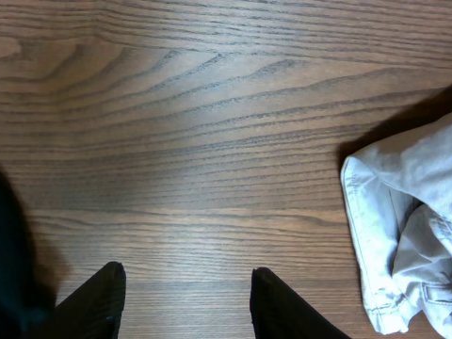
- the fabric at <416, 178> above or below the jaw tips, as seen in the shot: Above
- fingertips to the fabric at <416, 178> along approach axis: 4.6 inches
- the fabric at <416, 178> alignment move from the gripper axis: Right 6.2 inches; down 1.0 inches
